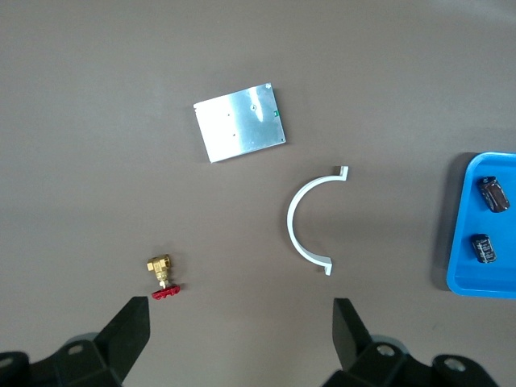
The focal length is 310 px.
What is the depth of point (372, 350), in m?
0.106
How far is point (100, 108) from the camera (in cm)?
54.3
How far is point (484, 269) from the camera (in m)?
0.593
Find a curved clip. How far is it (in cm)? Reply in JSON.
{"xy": [323, 261], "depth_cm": 57.1}
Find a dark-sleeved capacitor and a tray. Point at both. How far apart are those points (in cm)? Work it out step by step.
Dark-sleeved capacitor: pixel (484, 251), depth ≈ 55.7 cm
Tray: pixel (470, 277), depth ≈ 59.3 cm
Gap in the image plane ≈ 5.6 cm
Depth gap = 59.3 − 55.7 = 3.6 cm
Total distance = √(gap in the image plane² + depth gap²) = √(5.6² + 3.6²) = 6.7 cm
